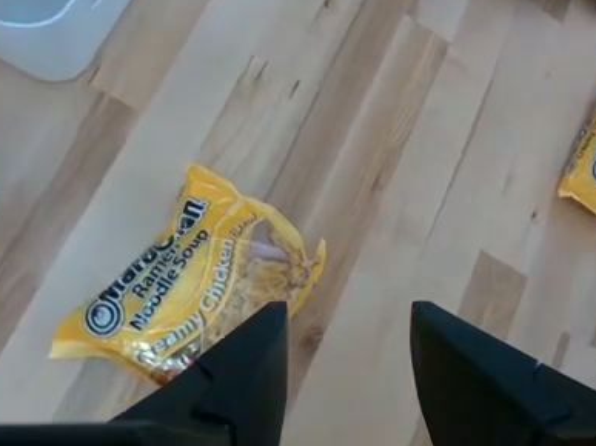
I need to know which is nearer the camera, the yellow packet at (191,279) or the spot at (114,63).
the yellow packet at (191,279)
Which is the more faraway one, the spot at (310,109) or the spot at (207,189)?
the spot at (310,109)
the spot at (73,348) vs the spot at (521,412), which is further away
the spot at (73,348)
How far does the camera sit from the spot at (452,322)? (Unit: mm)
approximately 93mm
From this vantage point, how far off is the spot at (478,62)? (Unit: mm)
approximately 411mm
